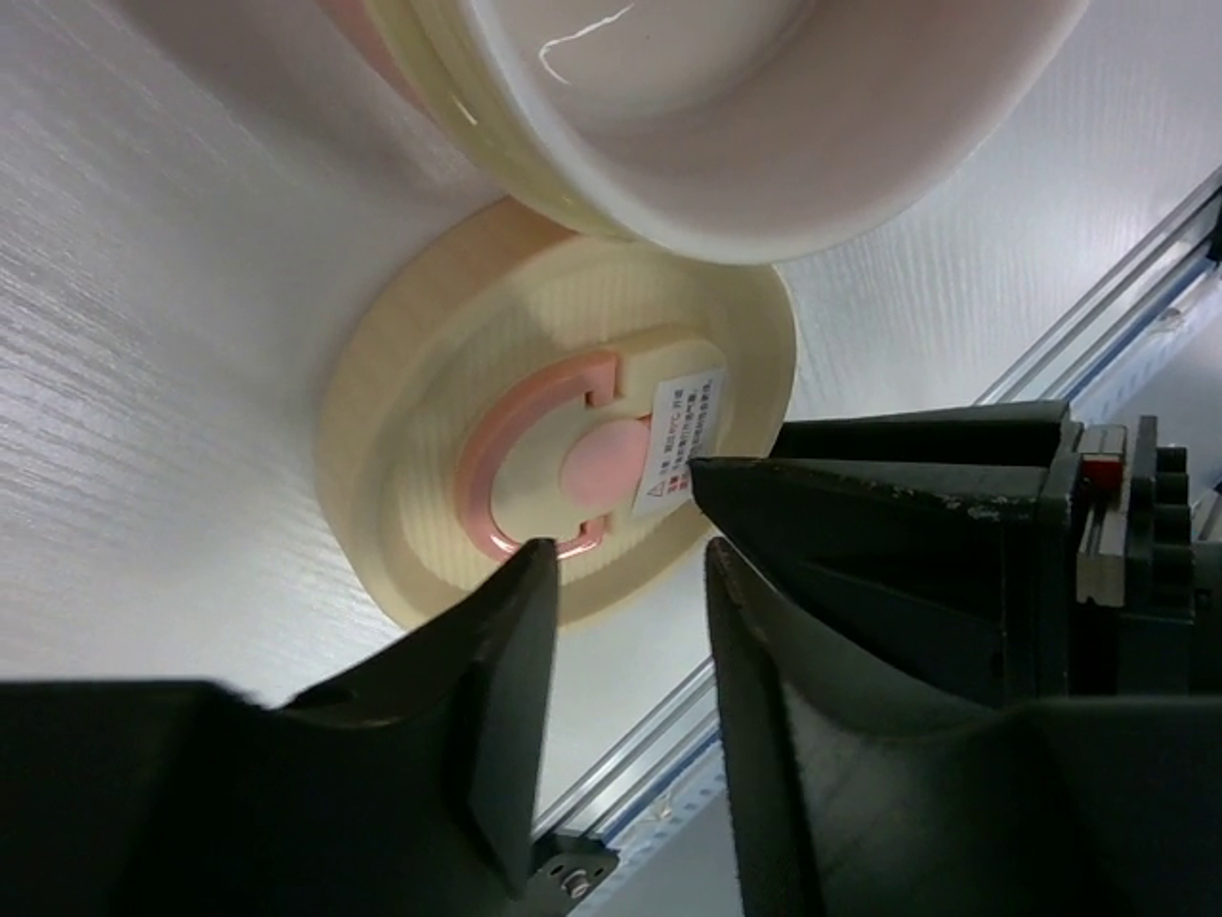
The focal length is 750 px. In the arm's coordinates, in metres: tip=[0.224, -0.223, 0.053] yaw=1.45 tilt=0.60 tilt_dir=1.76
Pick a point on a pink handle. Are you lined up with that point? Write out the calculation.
Pink handle: pixel (579, 377)
Spot straight below the gripper: (561, 483)
Offset right in the image ≈ 0.006 m
Offset up in the image ≈ 0.026 m
Image right, in the arm's axes = (cos(yaw), sin(yaw)) = (cos(1.45), sin(1.45)) = (0.121, 0.993)
Image up, in the arm's axes = (-sin(yaw), cos(yaw)) = (-0.993, 0.121)
Move = offset right * image right + offset up * image up = 0.006 * (0.121, 0.993) + 0.026 * (-0.993, 0.121) = (-0.025, 0.009) m
Goal = tip + move = (0.224, -0.223) + (-0.025, 0.009) = (0.199, -0.214) m
Distance to move = sqrt((-0.025)^2 + 0.009^2) = 0.027 m
Lined up (within 0.02 m)? 0.027 >= 0.02, so no
